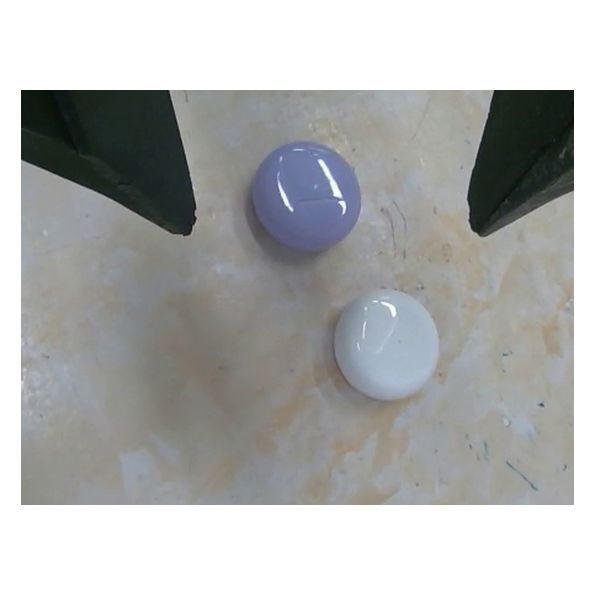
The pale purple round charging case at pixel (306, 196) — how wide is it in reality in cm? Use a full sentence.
The pale purple round charging case at pixel (306, 196) is approximately 4.8 centimetres in width.
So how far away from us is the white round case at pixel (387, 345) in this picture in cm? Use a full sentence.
In camera coordinates, the white round case at pixel (387, 345) has a depth of 20.7 centimetres.
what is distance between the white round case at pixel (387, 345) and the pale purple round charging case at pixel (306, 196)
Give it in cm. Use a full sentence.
Taking depth into account, the white round case at pixel (387, 345) and the pale purple round charging case at pixel (306, 196) are 7.3 centimetres apart.
